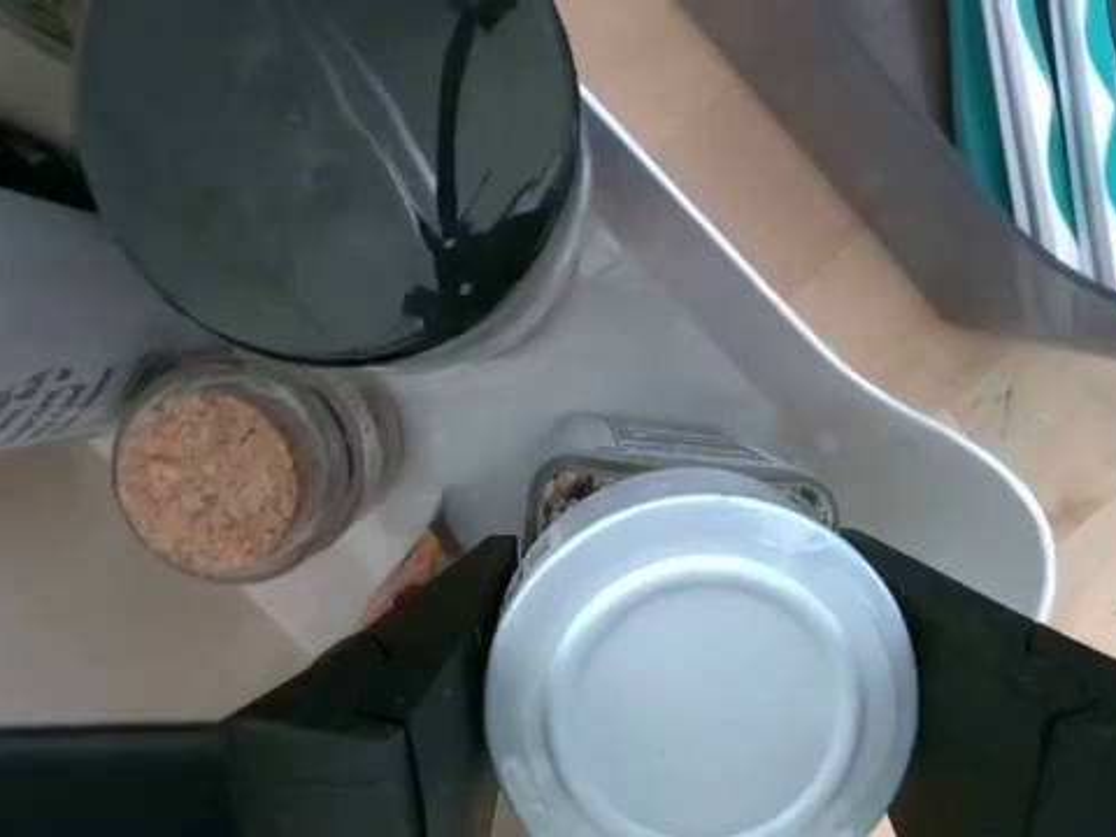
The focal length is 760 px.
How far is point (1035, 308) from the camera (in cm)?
14.2
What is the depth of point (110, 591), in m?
0.149
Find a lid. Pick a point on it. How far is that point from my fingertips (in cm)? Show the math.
Where the fingertips would meet: at (666, 558), depth ≈ 11.0 cm
Lid: at (700, 670), depth ≈ 7.3 cm
Ahead = object depth - fingertip depth = 7.3 - 11.0 = -3.7 cm
Right of the fingertips ≈ 0.0 cm
Down from the fingertips ≈ 0.5 cm
Total distance = √(ahead² + right² + down²) = √((-3.7)² + 0.0² + 0.5²) = 3.7 cm
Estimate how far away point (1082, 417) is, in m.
0.187
